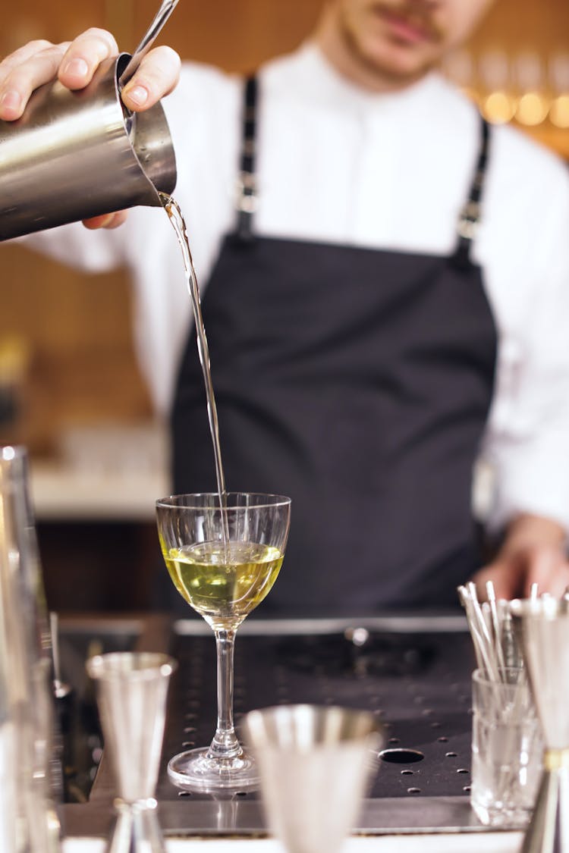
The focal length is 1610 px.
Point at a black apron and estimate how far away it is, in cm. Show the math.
Location: (347, 404)
Edge pixels: (253, 80), (385, 605)
Size in pixels = sqrt((385 - 253)**2 + (605 - 80)**2) = 541 px
Real size ~ 47.1 cm
Distance = focal length * real size / size in pixels = 1610 * 47.1 / 541 = 140.2 cm
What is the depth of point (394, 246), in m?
1.466
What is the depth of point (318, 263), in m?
1.414
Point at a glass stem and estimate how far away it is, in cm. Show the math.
Location: (225, 700)
Edge pixels: (225, 631), (225, 757)
Size in pixels = 757 - 631 = 126 px
Real size ~ 6.8 cm
Distance = focal length * real size / size in pixels = 1610 * 6.8 / 126 = 86.9 cm
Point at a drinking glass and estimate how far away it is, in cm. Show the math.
Location: (223, 597)
Edge pixels: (215, 789), (227, 492)
Size in pixels = sqrt((227 - 215)**2 + (789 - 492)**2) = 297 px
Real size ~ 15.9 cm
Distance = focal length * real size / size in pixels = 1610 * 15.9 / 297 = 86.2 cm
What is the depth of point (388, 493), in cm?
139.7
